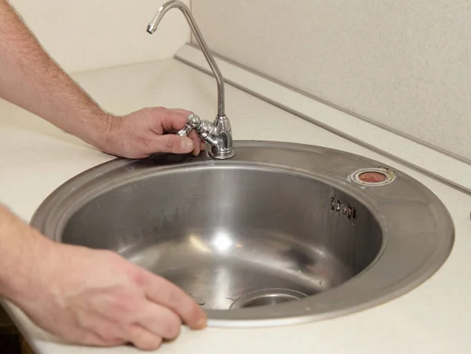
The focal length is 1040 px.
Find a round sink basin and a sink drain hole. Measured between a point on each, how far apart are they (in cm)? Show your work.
Round sink basin: pixel (261, 229), depth ≈ 138.3 cm
Sink drain hole: pixel (267, 298), depth ≈ 132.0 cm
Offset in the image plane ≈ 8.4 cm
Depth offset = 138.3 − 132.0 = 6.3 cm
Straight-line distance = √(offset in the image plane² + depth offset²) = √(8.4² + 6.3²) = 10.5 cm
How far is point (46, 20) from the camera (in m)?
1.647
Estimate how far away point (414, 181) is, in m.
1.257
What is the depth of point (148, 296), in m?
0.974
